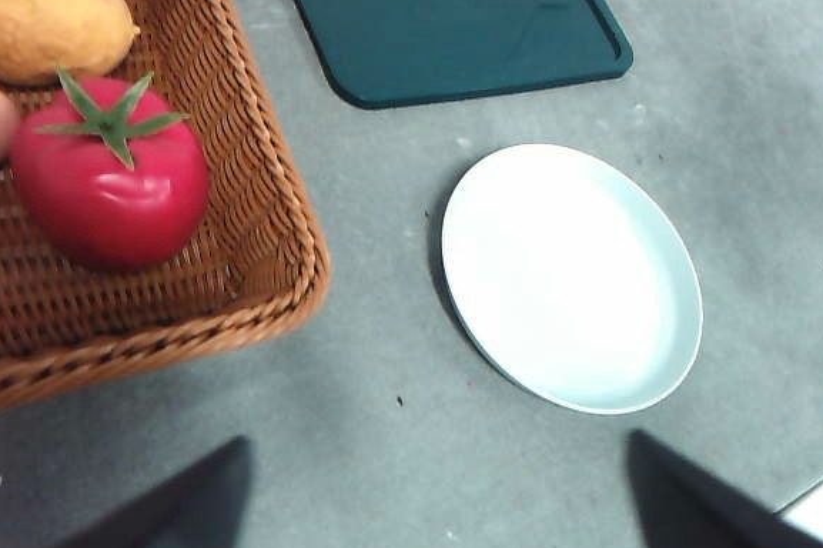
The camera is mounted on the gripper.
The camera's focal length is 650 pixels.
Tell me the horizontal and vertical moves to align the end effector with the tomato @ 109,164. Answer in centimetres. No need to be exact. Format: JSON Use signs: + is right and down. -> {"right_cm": -13, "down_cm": -3}
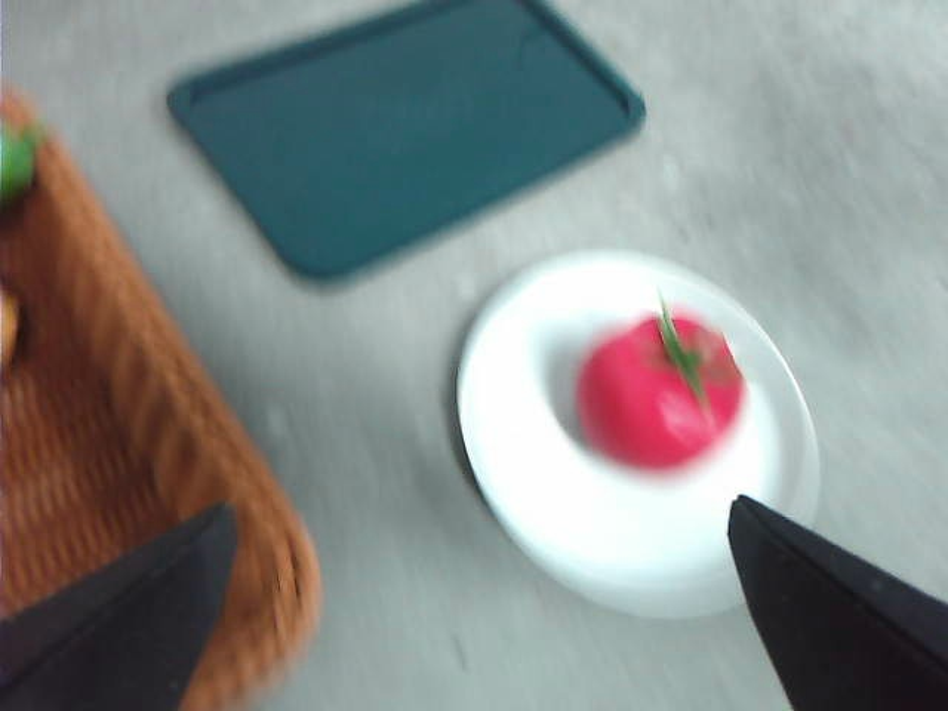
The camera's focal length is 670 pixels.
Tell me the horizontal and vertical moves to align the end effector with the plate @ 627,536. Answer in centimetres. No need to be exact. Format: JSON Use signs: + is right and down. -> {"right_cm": 7, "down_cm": 13}
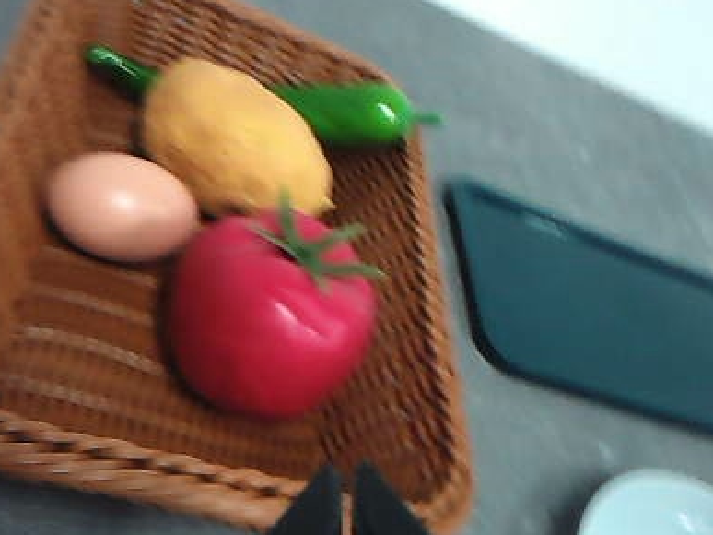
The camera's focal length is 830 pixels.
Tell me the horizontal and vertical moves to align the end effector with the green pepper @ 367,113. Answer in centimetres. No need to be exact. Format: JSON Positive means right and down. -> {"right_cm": 1, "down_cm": -1}
